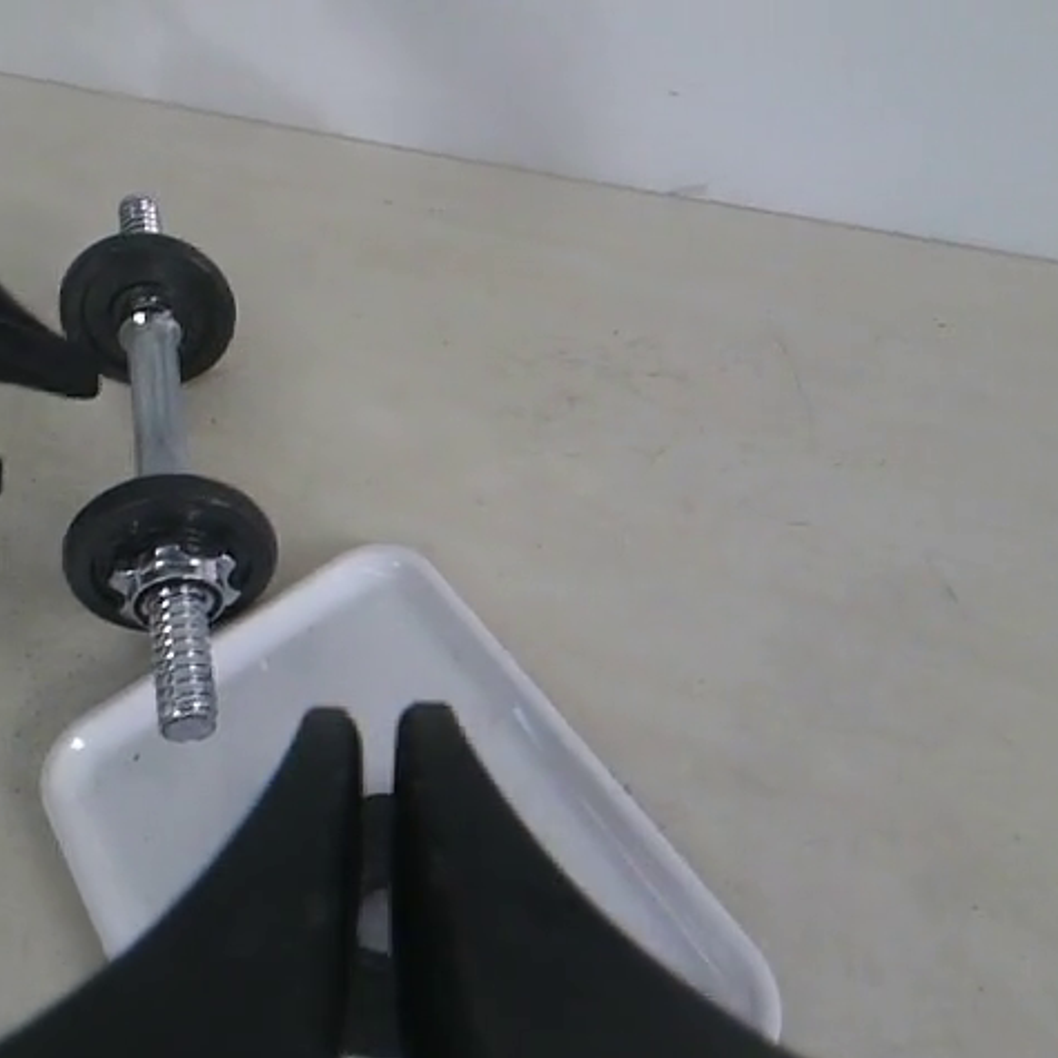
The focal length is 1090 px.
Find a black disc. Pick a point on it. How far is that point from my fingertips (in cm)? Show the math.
Where the fingertips would meet: pixel (378, 780), depth ≈ 12.0 cm
Black disc: pixel (197, 513), depth ≈ 45.6 cm
Ahead = object depth - fingertip depth = 45.6 - 12.0 = 33.6 cm
Right of the fingertips ≈ -7.7 cm
Down from the fingertips ≈ -2.2 cm
Total distance = √(ahead² + right² + down²) = √(33.6² + (-7.7)² + (-2.2)²) = 34.5 cm
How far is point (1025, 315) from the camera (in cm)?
55.2
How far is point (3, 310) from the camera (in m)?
0.436
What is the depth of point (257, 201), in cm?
72.6
